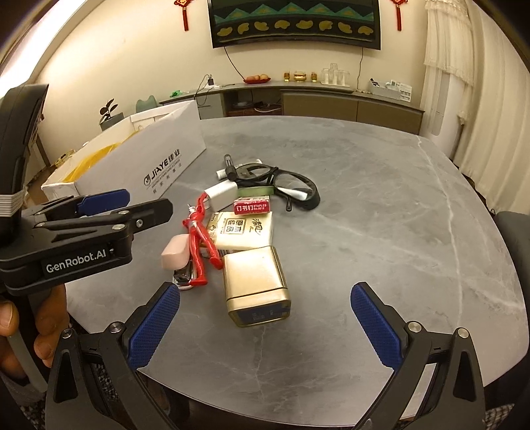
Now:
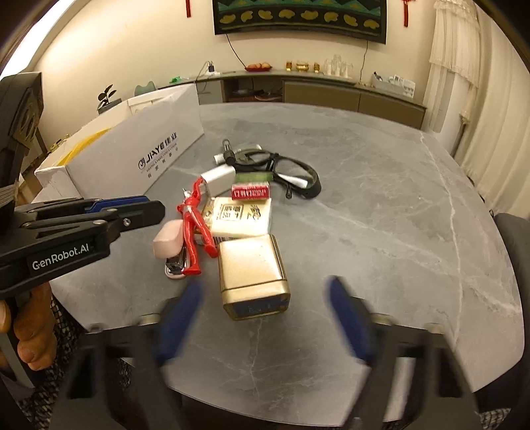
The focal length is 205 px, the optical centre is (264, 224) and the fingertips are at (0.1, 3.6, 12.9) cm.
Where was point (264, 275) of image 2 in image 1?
[266, 284]
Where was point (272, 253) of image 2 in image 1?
[273, 263]
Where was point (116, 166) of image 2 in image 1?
[123, 183]
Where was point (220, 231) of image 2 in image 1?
[224, 244]
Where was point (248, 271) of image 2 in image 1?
[251, 281]
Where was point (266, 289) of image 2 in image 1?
[267, 297]
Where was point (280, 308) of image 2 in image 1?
[282, 315]
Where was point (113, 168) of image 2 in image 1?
[120, 185]
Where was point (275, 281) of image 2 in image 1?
[276, 289]
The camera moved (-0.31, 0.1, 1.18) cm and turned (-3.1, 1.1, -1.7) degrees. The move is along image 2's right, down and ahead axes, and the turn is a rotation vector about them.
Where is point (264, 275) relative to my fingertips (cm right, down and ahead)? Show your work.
Same point in image 1: (266, 284)
Lens distortion: small
With the camera's turn undone = (266, 284) rotated by (3.1, -1.1, 1.7) degrees = (260, 272)
Disparity in x = 260 − 264 = -4 px, too small to triangulate
Depth ≈ 13.6 cm
Right of the camera = (x − centre x) × depth / focal length = (264 − 264) × 13.6 / 205 = 0.0 cm
Down from the camera = (y − centre y) × depth / focal length = (275 − 224) × 13.6 / 205 = 3.4 cm
Offset = (right, down, depth) − fingertips = (0.0, 3.4, 13.6) − (0.1, 3.6, 12.9) = (-0.1, -0.2, 0.7) cm
Would closing now pinch that exact spot? maybe
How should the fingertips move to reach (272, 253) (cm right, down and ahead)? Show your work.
Same point in image 1: (273, 263)
Lens distortion: small
With the camera's turn undone = (273, 263) rotated by (3.1, -1.1, 1.7) degrees = (268, 252)
Disparity in x = 268 − 272 = -4 px, too small to triangulate
Depth ≈ 14.8 cm
Right of the camera = (x − centre x) × depth / focal length = (272 − 264) × 14.8 / 205 = 0.6 cm
Down from the camera = (y − centre y) × depth / focal length = (253 − 224) × 14.8 / 205 = 2.1 cm
Offset = (right, down, depth) − fingertips = (0.6, 2.1, 14.8) − (0.1, 3.6, 12.9) = (0.5, -1.5, 1.9) cm
Would closing now pinch that exact spot? no
